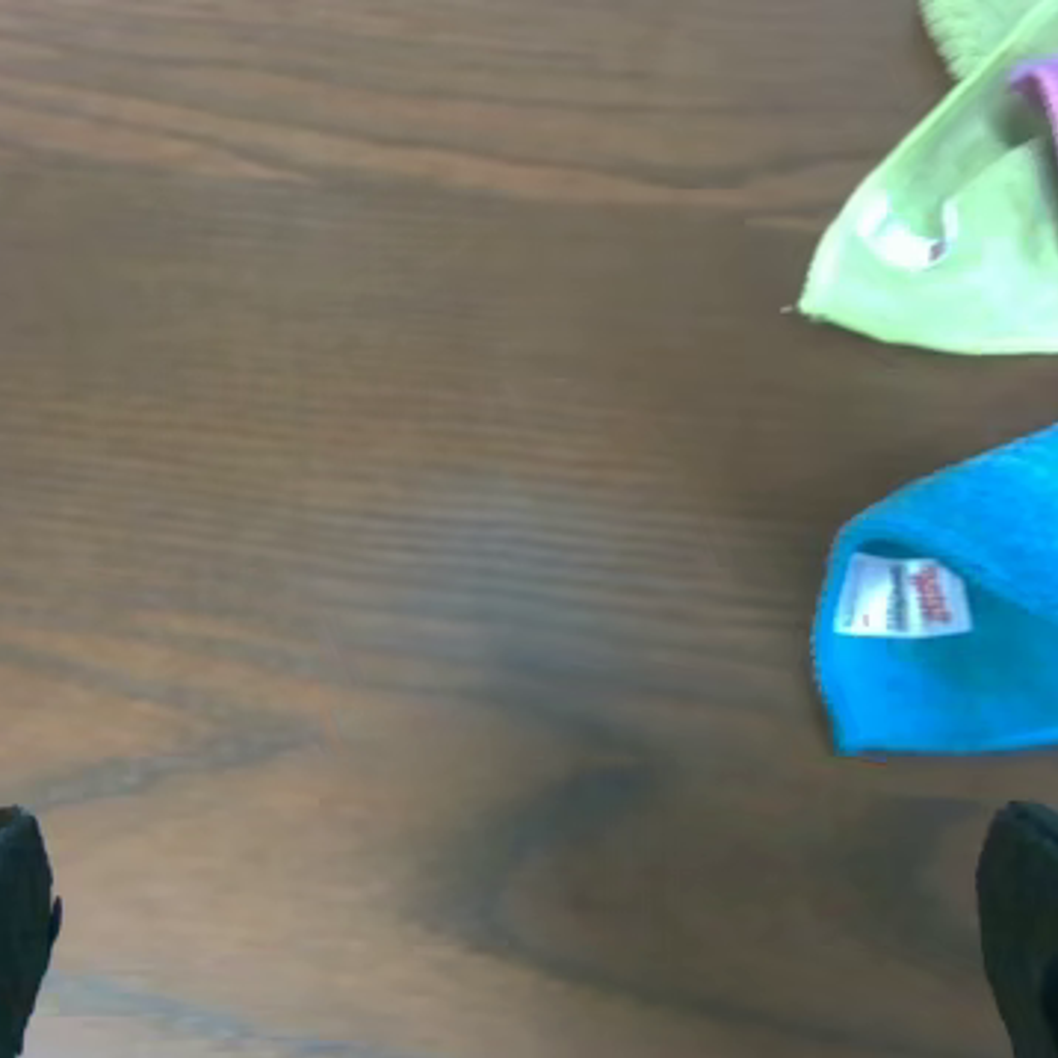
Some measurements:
At full length, the white tag at x=905, y=595 measures close to twenty-nine millimetres.
Side to side, the width of the white tag at x=905, y=595 is about nineteen millimetres.
